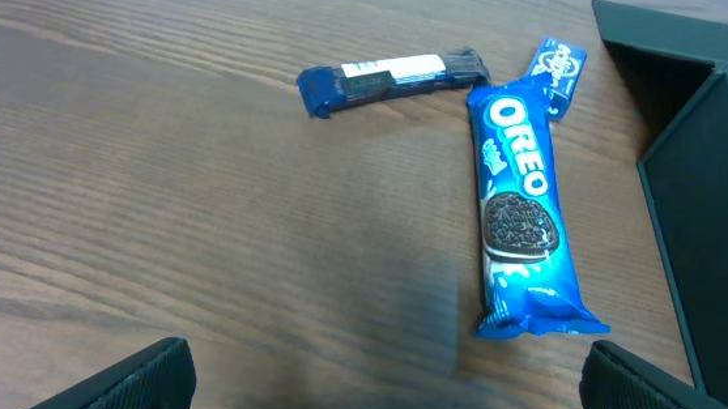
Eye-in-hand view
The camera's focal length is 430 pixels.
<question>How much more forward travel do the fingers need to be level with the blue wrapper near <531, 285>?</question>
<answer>Approximately 9 cm</answer>
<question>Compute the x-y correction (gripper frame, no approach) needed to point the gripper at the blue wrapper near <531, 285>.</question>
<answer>7 cm to the right / 4 cm down</answer>
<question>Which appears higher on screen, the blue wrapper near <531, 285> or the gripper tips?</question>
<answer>The blue wrapper near <531, 285></answer>
